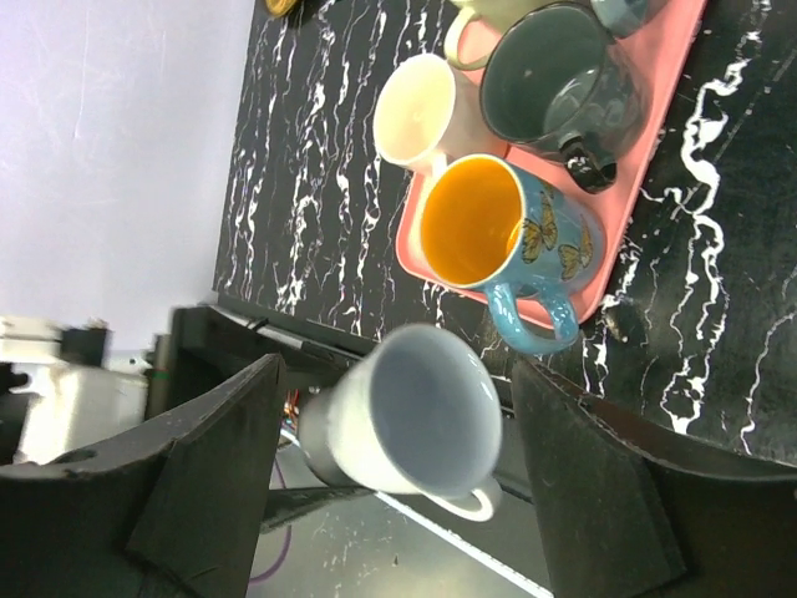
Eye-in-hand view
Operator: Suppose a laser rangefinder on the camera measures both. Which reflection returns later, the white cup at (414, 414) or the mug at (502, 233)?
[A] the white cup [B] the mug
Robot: B
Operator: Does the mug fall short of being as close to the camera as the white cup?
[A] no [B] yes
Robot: B
